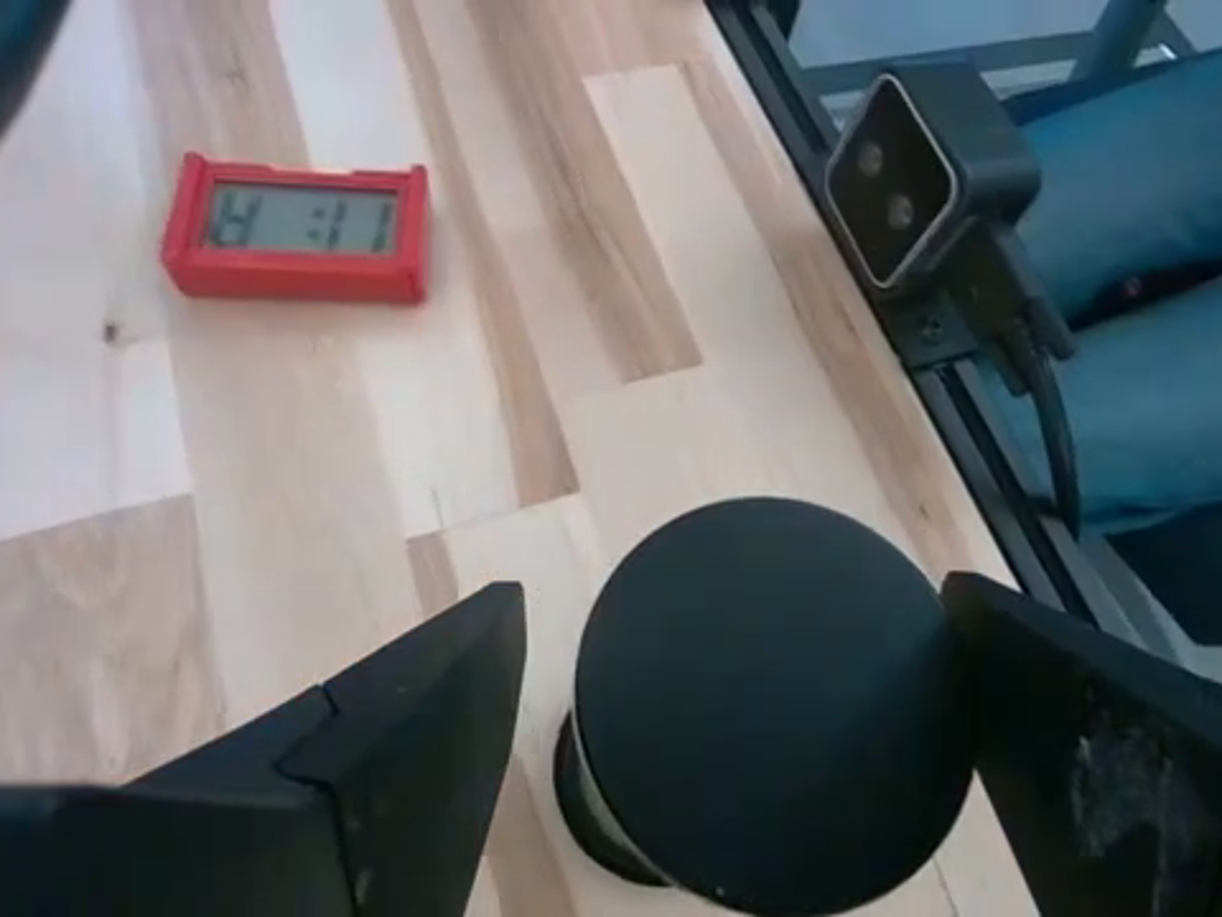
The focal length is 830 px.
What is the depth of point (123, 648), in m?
0.18
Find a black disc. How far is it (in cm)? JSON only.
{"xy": [770, 668], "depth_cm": 9.4}
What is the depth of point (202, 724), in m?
0.17
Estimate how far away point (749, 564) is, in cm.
9.9
